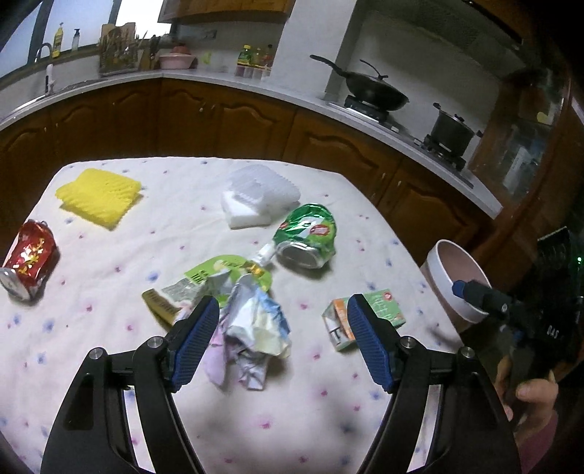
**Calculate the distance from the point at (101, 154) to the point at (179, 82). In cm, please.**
58.8

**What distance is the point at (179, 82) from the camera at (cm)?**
92.5

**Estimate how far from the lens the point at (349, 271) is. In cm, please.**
29.5

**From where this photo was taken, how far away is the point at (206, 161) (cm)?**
41.1

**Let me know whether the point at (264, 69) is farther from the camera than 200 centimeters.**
No

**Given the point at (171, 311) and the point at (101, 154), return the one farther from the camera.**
point at (101, 154)

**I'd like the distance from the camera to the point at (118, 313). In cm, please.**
16.8

